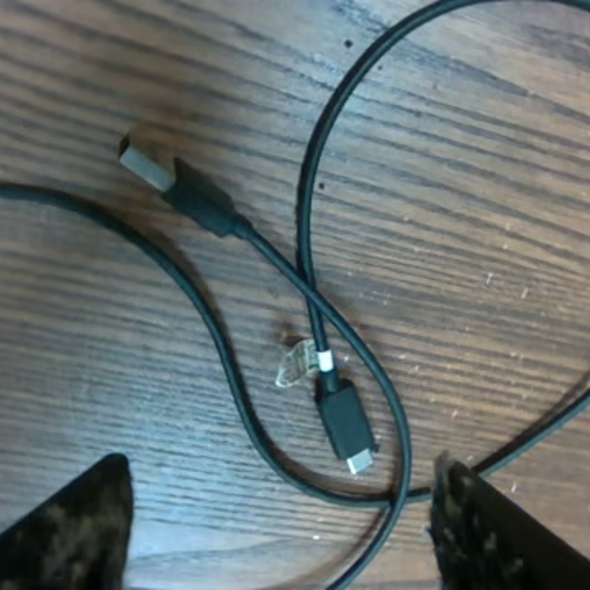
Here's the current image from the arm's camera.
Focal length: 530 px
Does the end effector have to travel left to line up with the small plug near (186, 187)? yes
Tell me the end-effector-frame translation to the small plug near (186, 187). 0.9in left; 1.6in up; 2.1in forward
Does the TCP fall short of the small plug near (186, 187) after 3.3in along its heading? no
